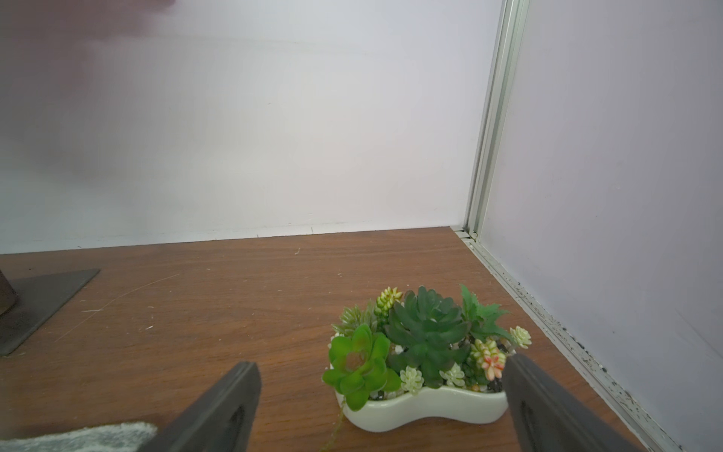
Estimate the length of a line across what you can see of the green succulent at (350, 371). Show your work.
Actual size ≈ 4.9 cm
Opposite edges: (327, 383), (388, 352)
Size in the image = √((388 − 327)² + (383 − 352)²) = 68 px
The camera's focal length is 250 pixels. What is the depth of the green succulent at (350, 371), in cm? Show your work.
Depth = focal length × actual size ÷ size in the image = 250 × 4.9 ÷ 68 = 18.0 cm
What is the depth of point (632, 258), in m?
0.269
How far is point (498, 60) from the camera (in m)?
0.444
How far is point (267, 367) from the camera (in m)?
0.253
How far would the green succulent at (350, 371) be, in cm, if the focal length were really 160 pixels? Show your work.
Depth = focal length × actual size ÷ size in the image = 160 × 4.9 ÷ 68 = 11.5 cm
